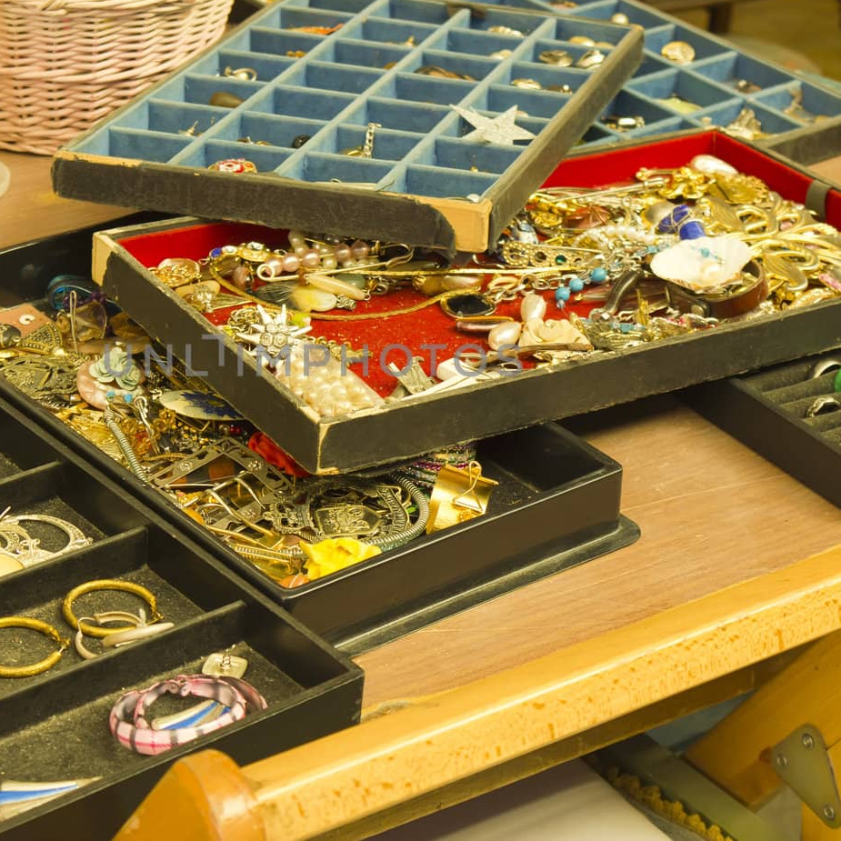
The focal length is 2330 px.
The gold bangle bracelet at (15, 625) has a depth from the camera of 1.2 metres.
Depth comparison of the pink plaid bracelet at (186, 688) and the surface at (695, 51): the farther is the surface at (695, 51).
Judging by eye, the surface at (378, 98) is 1.5 metres from the camera.
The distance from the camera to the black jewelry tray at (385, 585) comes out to 1.2 metres.
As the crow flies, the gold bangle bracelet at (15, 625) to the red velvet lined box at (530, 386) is 0.3 metres.
